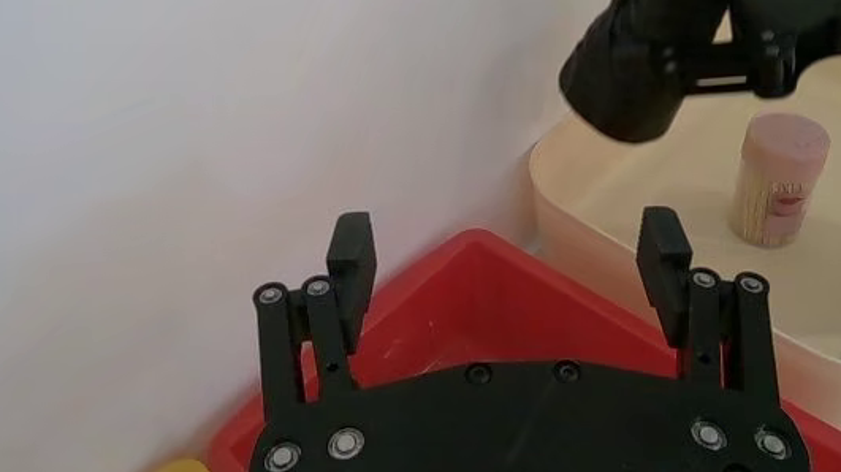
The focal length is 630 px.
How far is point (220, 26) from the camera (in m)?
0.216
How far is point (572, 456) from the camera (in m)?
0.090
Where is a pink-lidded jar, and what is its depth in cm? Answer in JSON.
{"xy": [784, 151], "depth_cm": 39.1}
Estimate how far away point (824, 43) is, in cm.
24.6
